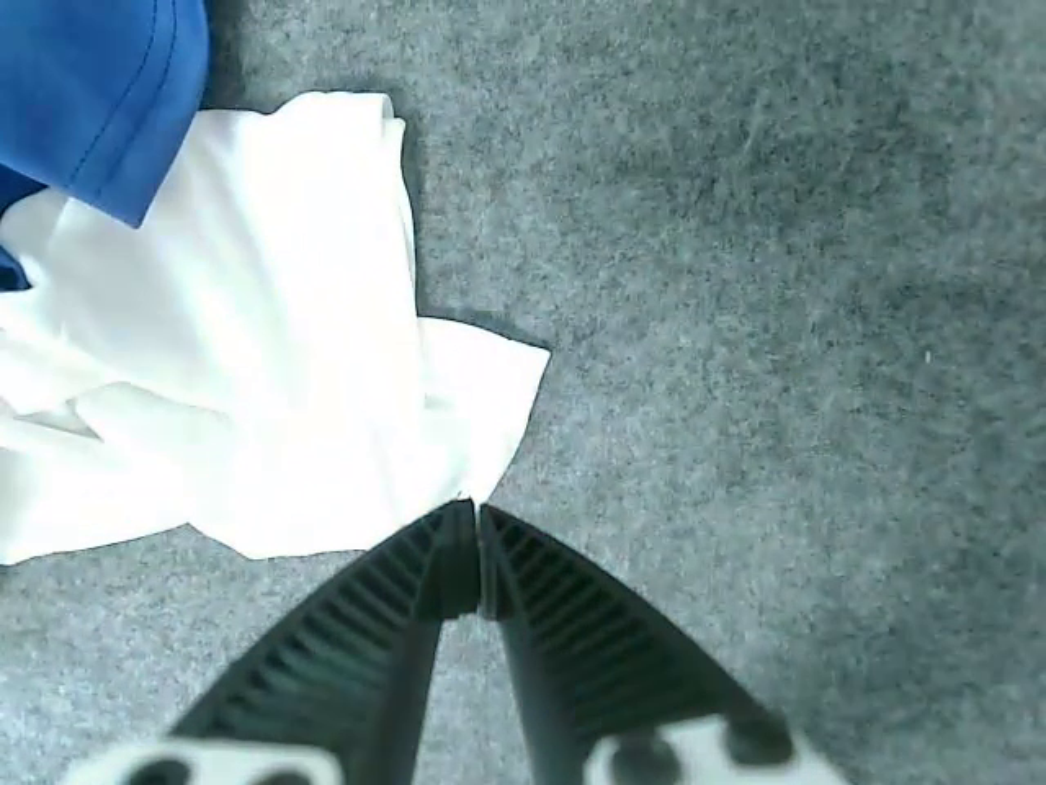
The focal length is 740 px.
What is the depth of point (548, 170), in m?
0.21
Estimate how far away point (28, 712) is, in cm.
27.0
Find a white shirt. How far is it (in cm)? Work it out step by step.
Location: (245, 393)
Opposite edges: (267, 114), (276, 556)
Apparent size = sqrt((276 - 267)**2 + (556 - 114)**2) = 442 px
Actual size ~ 13.3 cm
Depth = focal length * actual size / apparent size = 740 * 13.3 / 442 = 22.3 cm
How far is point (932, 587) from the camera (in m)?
0.23
